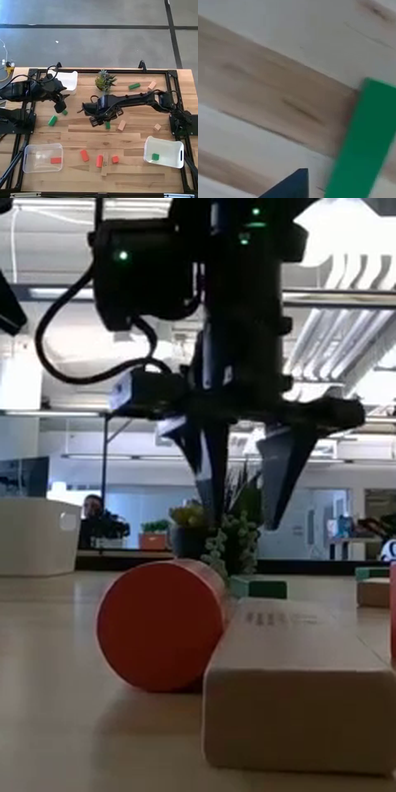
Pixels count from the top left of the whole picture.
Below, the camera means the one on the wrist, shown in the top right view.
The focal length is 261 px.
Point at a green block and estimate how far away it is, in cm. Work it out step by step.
Pixel: (366, 143)
Edges: (344, 138), (387, 153)
Span in pixels = √((387 - 344)² + (153 - 138)²) = 46 px
True span ≈ 2.7 cm
Distance from the camera = focal length · true span / span in pixels = 261 · 2.7 / 46 = 15.3 cm
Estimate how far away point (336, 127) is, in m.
0.16
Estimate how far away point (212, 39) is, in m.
0.14
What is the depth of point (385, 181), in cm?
17.0
